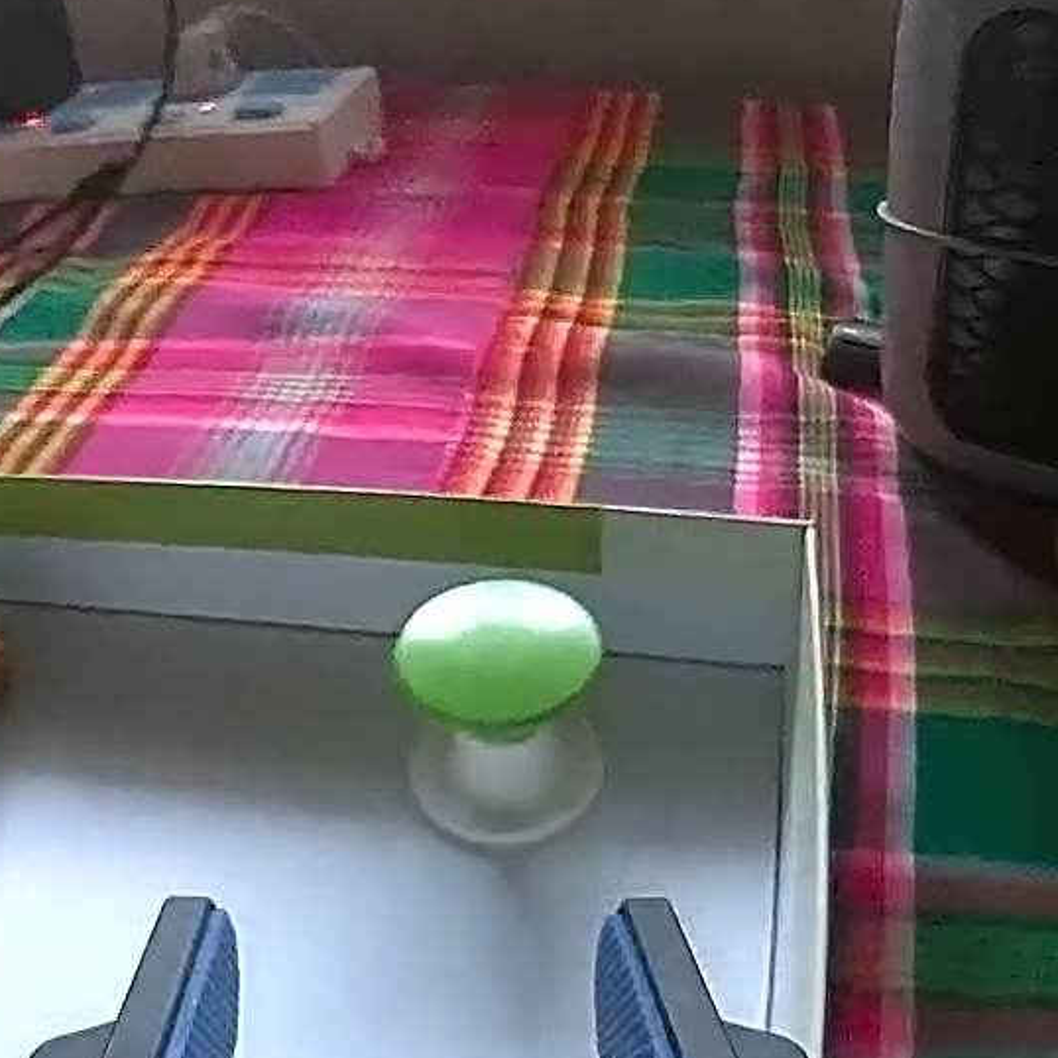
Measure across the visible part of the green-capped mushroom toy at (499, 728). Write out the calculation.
Actual size ≈ 4.5 cm
Opposite edges: (499, 579), (499, 848)
Size in the image = 848 - 579 = 269 px
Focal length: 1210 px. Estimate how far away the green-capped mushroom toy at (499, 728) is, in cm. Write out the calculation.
Depth = focal length · actual size / size in the image = 1210 · 4.5 / 269 = 20.2 cm
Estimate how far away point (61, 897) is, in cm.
20.1
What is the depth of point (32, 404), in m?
0.327
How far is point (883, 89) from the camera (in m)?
0.479
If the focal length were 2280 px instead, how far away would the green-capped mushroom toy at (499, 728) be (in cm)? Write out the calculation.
Depth = focal length · actual size / size in the image = 2280 · 4.5 / 269 = 38.1 cm
